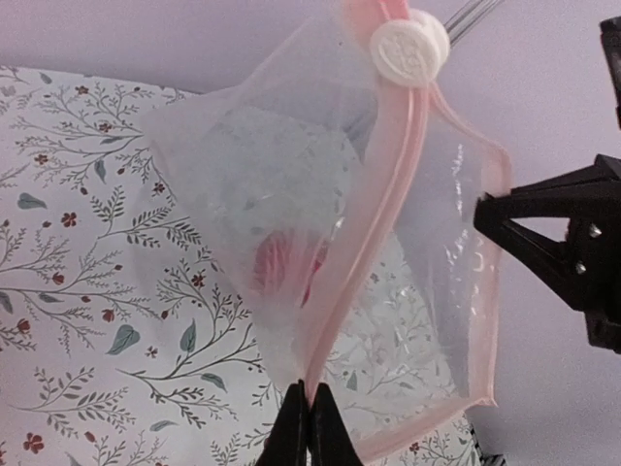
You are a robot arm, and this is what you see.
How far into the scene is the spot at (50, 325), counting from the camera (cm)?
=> 20.6
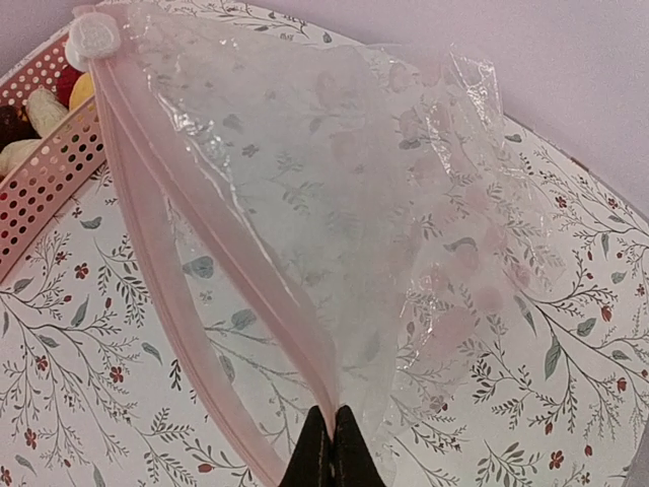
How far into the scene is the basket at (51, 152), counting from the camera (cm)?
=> 24.2
